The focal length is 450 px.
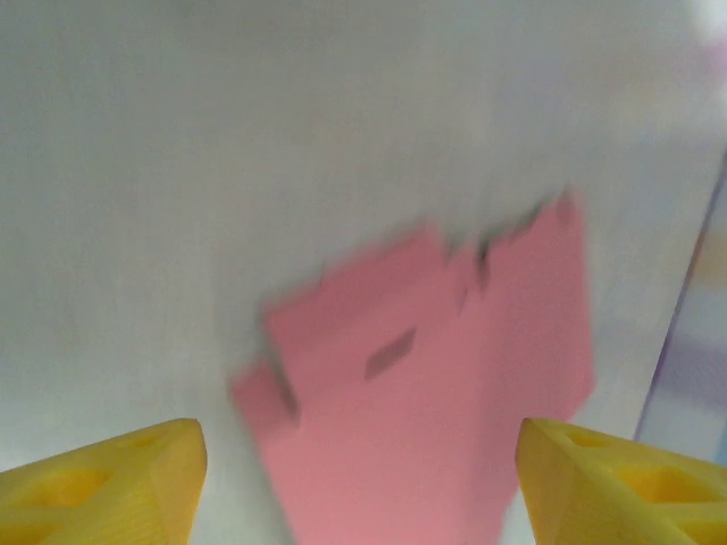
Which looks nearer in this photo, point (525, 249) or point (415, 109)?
point (415, 109)

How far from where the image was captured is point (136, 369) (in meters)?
0.195

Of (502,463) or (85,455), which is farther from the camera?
(502,463)

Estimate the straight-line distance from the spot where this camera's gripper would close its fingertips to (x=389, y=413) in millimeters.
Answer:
196

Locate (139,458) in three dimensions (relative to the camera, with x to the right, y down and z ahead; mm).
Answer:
(-36, 30, 73)

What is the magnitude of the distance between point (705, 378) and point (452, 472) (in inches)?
20.65

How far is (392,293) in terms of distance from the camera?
0.279m

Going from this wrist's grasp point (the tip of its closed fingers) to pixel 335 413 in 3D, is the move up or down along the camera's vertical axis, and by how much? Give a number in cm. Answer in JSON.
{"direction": "down", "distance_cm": 4.6}

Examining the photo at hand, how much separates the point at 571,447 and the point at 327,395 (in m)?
0.190

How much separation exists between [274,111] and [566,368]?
1.185 feet

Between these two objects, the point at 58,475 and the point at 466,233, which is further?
the point at 466,233

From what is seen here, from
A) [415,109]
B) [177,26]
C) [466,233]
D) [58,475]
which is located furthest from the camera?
[466,233]

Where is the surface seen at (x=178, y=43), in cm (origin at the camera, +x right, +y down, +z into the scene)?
(-7.3, -9.5, 18.2)

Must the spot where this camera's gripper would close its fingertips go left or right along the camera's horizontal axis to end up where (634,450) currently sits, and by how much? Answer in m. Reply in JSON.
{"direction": "right", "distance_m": 0.046}

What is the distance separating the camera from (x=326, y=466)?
0.256 metres

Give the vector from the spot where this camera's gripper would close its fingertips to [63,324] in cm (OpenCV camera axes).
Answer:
(-11.7, -1.5, 8.2)

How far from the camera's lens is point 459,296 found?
12.19 inches

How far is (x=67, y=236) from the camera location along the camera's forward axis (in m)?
0.171

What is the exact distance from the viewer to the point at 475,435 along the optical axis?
0.340m

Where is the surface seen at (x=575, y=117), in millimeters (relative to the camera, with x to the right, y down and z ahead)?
(185, -133, 376)

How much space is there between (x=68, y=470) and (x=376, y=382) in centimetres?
21.4

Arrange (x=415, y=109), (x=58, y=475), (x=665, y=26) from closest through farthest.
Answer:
1. (x=58, y=475)
2. (x=415, y=109)
3. (x=665, y=26)

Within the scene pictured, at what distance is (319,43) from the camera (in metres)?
0.221

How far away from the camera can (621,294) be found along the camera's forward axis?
50.0 cm

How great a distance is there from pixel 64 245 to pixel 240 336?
8.7cm

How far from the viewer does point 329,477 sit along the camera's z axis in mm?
259

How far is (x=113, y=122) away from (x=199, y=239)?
5.8cm
